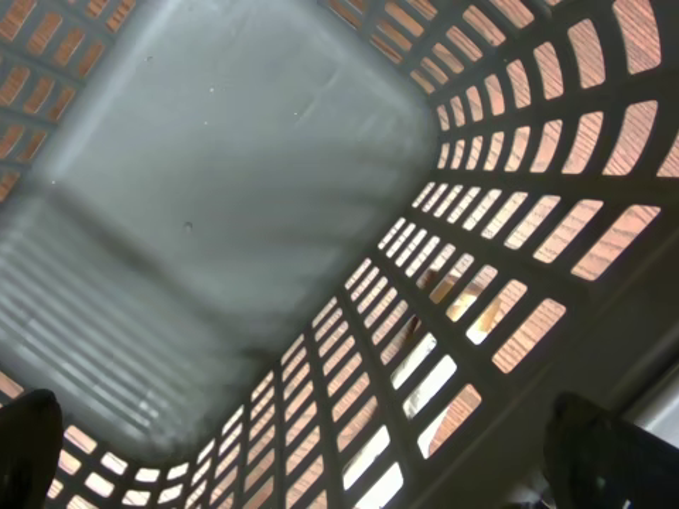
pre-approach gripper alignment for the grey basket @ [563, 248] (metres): 0.091 right, 0.007 up
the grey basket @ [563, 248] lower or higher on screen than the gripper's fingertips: higher
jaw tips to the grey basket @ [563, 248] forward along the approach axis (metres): 0.069
